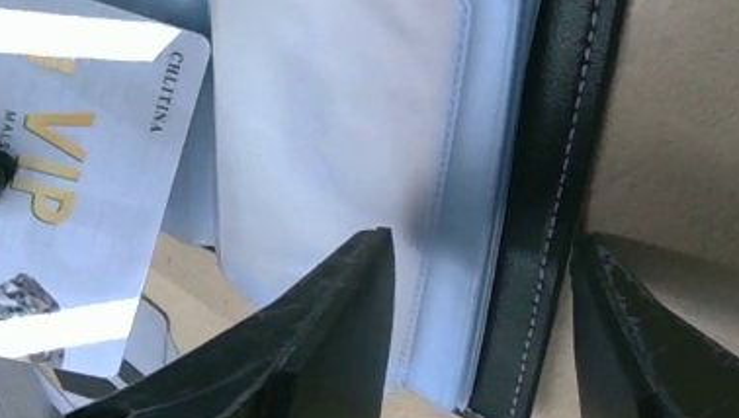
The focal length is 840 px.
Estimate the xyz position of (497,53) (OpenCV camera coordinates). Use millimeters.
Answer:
(20, -24, 128)

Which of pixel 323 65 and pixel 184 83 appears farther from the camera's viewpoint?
pixel 184 83

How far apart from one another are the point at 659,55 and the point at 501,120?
2.8 centimetres

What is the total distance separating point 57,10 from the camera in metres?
0.17

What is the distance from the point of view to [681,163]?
12.7 cm

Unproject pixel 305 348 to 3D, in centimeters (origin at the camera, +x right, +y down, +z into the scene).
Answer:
(-0.6, 1.5, 9.7)

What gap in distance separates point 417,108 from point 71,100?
72mm

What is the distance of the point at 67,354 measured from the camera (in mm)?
201

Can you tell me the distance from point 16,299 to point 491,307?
0.335 ft

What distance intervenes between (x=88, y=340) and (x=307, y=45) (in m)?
0.09

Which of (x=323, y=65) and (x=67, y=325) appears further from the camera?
(x=67, y=325)

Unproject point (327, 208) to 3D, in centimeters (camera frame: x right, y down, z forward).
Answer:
(-0.7, -0.1, 17.0)

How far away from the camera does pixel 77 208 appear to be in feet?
0.61

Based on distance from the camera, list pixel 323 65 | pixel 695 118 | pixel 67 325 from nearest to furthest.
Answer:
pixel 695 118
pixel 323 65
pixel 67 325

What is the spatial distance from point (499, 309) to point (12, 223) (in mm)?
101

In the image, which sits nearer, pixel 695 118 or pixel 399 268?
pixel 695 118

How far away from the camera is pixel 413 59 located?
0.14m

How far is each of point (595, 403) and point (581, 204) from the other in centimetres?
4.3

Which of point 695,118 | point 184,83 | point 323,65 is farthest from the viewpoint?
point 184,83

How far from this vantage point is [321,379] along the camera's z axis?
0.322 feet

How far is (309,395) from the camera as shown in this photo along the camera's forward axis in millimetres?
93

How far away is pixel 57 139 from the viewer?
178mm

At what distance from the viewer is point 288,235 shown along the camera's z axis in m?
0.18
